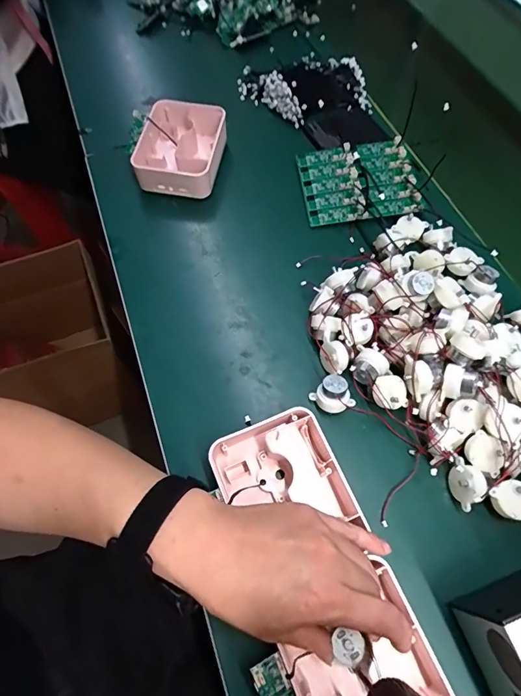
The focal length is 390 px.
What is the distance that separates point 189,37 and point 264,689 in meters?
0.838

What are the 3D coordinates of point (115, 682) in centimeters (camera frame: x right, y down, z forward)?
(-12.4, 28.6, 33.3)

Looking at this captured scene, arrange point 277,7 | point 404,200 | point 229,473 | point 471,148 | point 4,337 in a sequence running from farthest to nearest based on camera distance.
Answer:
point 4,337 → point 277,7 → point 471,148 → point 404,200 → point 229,473

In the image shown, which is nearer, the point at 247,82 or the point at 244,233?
the point at 244,233

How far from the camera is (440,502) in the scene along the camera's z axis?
1.166 feet

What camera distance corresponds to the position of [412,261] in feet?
1.452

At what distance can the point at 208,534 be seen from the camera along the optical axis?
9.94 inches

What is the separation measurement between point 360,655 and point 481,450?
0.629 feet

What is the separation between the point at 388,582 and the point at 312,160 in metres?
0.481

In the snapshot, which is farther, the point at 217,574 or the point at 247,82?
the point at 247,82

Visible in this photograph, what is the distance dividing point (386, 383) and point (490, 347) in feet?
0.328

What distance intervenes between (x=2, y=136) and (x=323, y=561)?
94.3cm

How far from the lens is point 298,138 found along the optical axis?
550 millimetres

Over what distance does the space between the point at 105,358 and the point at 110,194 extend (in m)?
0.403

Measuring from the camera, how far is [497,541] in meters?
0.342

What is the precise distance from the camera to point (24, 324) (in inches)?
42.00

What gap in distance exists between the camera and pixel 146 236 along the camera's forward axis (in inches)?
18.99

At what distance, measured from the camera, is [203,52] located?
63.1 centimetres

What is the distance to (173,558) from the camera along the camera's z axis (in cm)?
24.3

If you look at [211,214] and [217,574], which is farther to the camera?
[211,214]

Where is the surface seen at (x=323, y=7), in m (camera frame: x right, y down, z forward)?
(0.108, -0.585, 0.670)

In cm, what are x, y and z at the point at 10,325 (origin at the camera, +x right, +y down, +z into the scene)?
(-67.0, -6.0, 104.5)

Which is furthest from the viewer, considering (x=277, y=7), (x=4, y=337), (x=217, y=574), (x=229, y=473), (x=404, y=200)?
(x=4, y=337)
